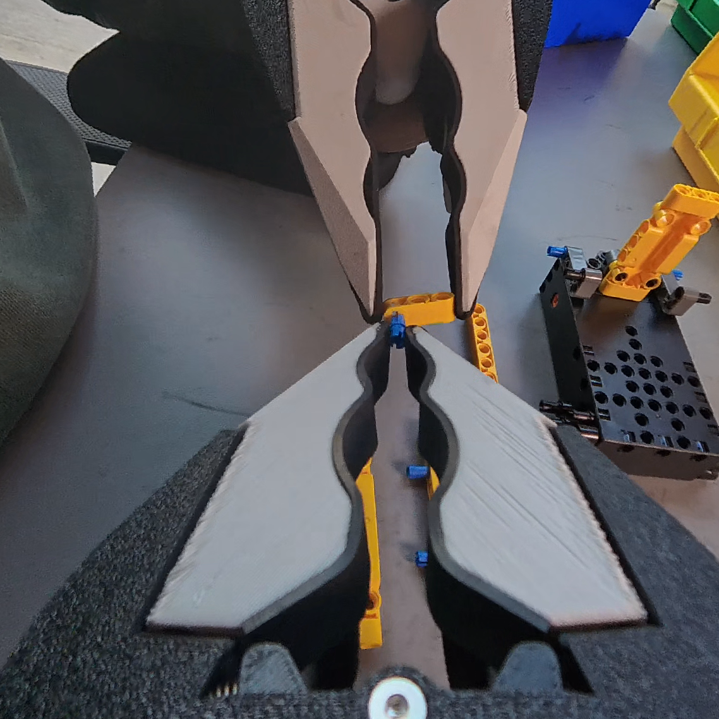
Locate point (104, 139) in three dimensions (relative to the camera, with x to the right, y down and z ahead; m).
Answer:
(-0.140, -0.123, 0.309)

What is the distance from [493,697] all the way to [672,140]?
482 mm

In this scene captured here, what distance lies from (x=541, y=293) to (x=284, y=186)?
14.8 cm

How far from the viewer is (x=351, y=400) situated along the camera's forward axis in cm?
10.4

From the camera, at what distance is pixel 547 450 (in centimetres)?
8.8

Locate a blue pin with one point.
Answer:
(395, 332)

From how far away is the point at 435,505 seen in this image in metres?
0.080

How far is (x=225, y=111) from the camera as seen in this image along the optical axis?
0.940ft

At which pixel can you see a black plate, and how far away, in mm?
[634,382], 203 mm

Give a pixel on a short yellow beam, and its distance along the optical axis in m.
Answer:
(420,304), 0.160 m

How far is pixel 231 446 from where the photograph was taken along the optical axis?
94mm

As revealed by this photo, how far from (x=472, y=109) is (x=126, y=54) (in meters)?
0.241

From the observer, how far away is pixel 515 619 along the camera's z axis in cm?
6.2

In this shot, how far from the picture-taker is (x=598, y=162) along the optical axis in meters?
0.363

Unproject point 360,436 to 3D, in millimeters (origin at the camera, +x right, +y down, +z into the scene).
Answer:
(1, 16, 102)

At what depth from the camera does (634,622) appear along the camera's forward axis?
0.060 metres
